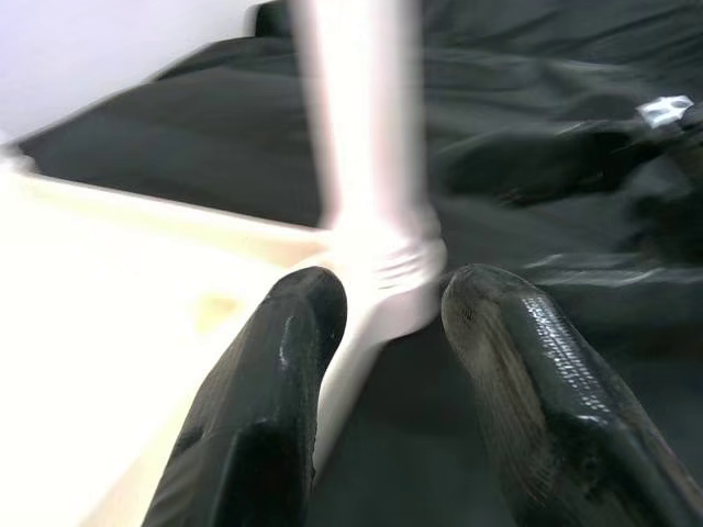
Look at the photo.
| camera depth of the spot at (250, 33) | 0.819 metres |
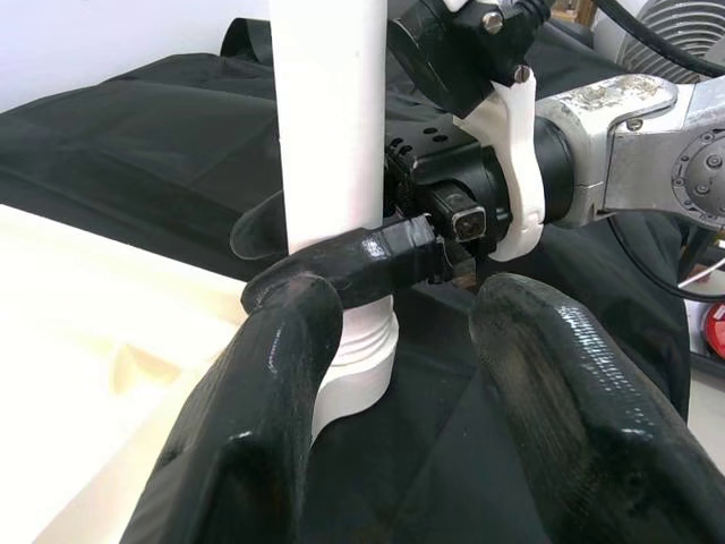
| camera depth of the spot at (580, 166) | 0.191 metres |
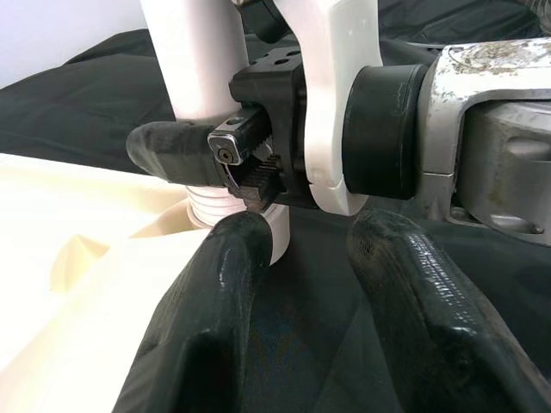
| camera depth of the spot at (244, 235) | 0.082 metres |
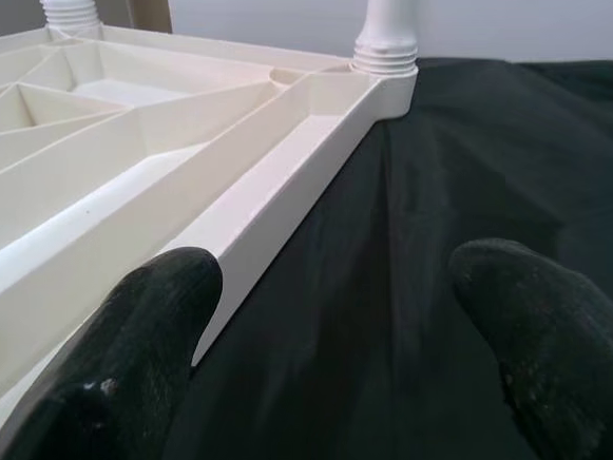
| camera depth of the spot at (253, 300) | 0.182 metres |
